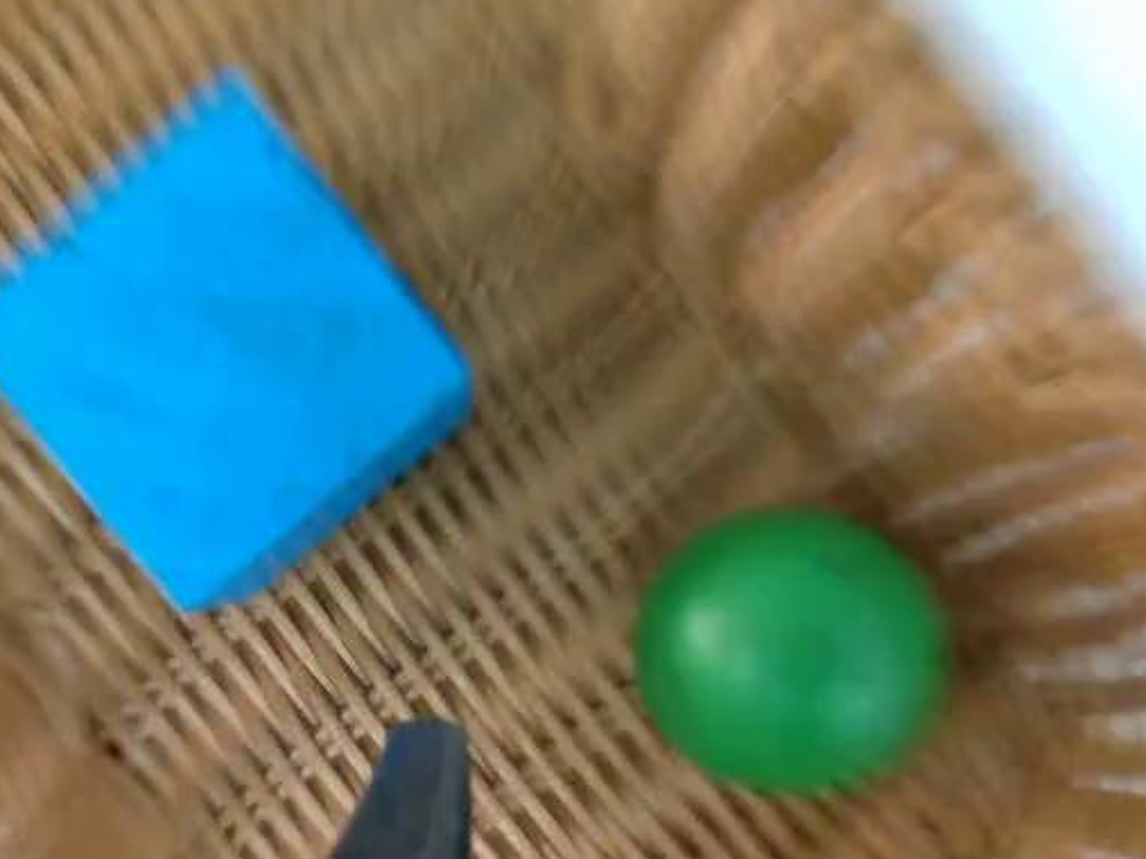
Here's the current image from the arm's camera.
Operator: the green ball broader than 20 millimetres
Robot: yep
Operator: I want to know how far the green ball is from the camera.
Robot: 201 millimetres
